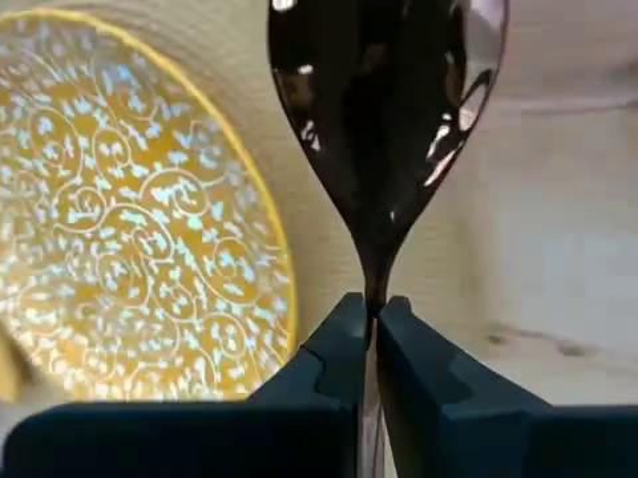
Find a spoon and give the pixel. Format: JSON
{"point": [386, 121]}

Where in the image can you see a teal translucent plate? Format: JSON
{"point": null}

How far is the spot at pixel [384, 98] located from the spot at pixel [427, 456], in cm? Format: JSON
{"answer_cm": 6.5}

